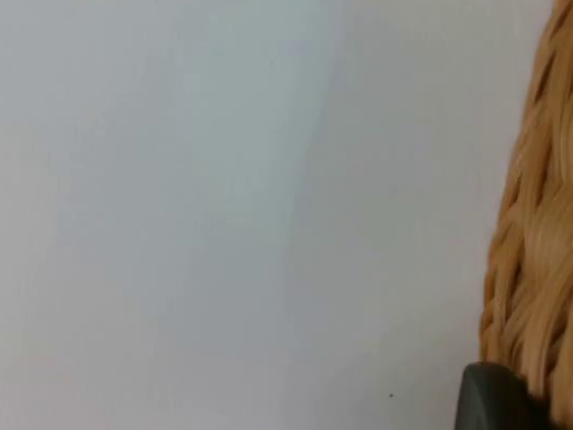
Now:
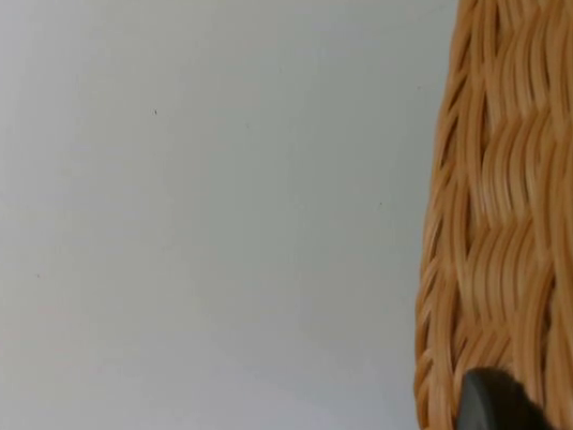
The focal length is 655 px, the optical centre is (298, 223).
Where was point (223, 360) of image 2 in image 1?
[242, 206]
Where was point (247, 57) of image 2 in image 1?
out of view
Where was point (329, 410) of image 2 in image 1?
[434, 265]
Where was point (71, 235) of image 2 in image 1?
out of view
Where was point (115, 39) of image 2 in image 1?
out of view
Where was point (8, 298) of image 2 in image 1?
out of view
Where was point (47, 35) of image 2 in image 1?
out of view
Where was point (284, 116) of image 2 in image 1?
out of view
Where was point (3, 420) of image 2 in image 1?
out of view
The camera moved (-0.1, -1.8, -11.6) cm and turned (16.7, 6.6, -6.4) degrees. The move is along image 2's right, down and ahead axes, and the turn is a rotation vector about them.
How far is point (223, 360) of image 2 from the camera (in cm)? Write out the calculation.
Match in image 1: (242, 206)
Lens distortion: small
With the camera's turn undone = (242, 206) rotated by (-16.7, -6.6, 6.4) degrees = (152, 391)
Disparity in x = 152 - 223 = -71 px
Pixels from centre = 152 - 298 = -146 px
Depth = (focal length · move right - pixels from centre · move ahead) / disparity = (655 · (-0.1) - (-146) · (-11.6)) / (-71) = (-65.5 - 1693.6) / (-71) = -1759.1 / (-71) = 24.8 cm
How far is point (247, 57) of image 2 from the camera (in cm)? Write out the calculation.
Match in image 1: out of view, so can't triangulate
Estimated depth ≈ 26.3 cm
